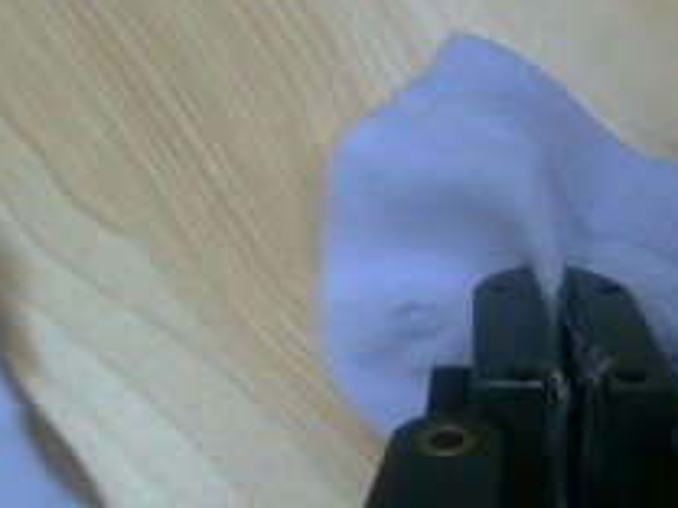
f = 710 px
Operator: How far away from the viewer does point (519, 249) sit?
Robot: 9.9 centimetres.
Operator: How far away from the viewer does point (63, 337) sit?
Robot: 13.7 centimetres.
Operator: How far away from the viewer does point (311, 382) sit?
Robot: 12.5 centimetres.
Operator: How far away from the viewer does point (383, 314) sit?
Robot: 10.3 centimetres.
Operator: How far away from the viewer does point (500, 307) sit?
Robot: 9.0 centimetres.
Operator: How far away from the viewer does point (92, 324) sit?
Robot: 13.7 centimetres.
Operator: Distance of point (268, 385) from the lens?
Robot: 12.7 centimetres.
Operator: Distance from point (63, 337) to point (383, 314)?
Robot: 6.5 centimetres.
